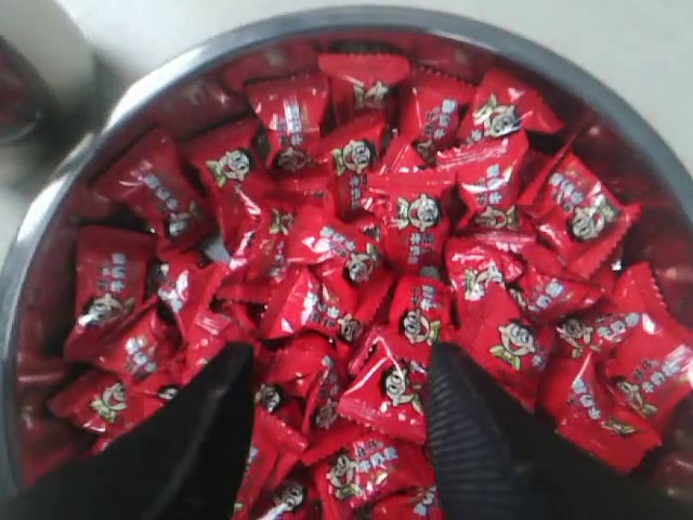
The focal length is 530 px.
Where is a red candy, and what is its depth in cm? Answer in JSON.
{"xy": [362, 78], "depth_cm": 17.6}
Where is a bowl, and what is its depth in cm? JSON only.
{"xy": [181, 96], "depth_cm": 17.4}
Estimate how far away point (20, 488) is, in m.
0.158
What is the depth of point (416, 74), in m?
0.184
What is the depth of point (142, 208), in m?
0.179
